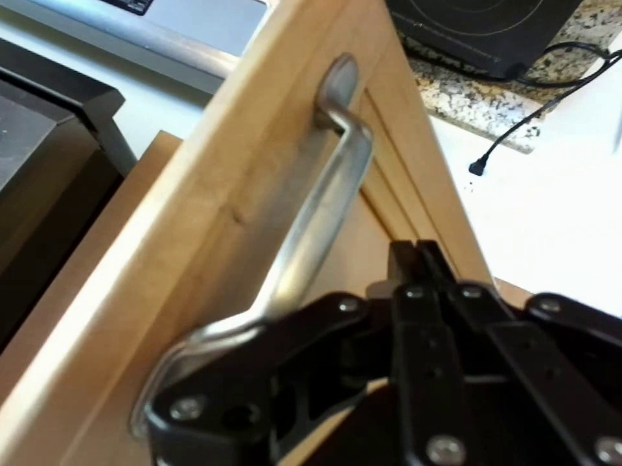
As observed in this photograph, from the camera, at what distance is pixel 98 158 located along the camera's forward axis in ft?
1.315

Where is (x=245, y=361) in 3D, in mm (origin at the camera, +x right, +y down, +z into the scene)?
(-13, 27, 98)

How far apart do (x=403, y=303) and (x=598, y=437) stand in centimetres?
5.6

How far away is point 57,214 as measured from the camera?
0.382m

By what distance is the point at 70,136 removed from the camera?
36.2 centimetres

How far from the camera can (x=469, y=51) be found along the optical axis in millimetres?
744

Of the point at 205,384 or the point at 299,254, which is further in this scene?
the point at 299,254

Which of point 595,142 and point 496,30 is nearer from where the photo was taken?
point 496,30

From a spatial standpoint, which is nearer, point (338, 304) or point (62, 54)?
point (338, 304)

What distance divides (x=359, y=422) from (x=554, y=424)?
0.032 metres

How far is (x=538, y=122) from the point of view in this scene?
32.80 inches

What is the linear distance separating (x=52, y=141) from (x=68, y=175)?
0.115 feet

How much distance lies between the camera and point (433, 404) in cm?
7.7

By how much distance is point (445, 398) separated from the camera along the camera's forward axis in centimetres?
7.9

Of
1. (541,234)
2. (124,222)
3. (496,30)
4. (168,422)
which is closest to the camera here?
(168,422)

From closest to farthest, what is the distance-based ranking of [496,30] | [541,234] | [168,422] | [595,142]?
[168,422] < [496,30] < [541,234] < [595,142]

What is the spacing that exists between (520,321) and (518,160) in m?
0.797

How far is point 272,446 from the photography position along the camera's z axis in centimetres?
8.7

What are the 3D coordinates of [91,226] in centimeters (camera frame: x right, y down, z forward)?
(-19.0, -0.5, 42.1)

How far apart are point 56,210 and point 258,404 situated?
34.9cm

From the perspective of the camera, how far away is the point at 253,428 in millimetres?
86

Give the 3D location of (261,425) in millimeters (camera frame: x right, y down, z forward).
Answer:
(-9, 35, 86)

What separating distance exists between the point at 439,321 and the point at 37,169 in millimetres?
332
